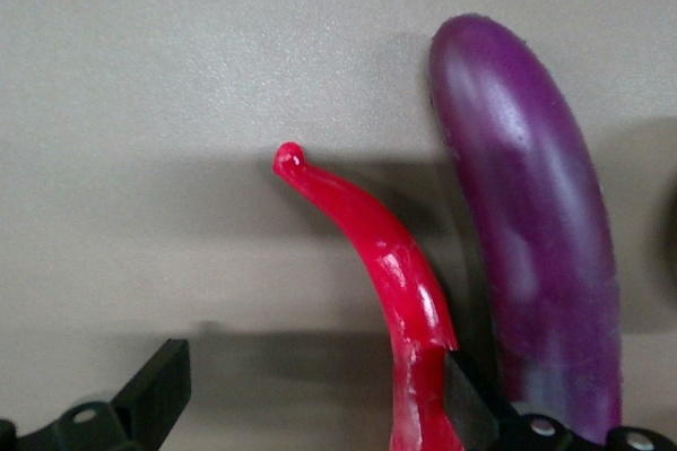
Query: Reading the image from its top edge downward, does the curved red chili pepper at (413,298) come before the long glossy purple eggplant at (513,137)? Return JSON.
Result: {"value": "no"}
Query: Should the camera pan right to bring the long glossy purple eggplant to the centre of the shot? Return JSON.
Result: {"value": "yes"}
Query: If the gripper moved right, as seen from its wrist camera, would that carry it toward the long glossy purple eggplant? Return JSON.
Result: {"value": "yes"}
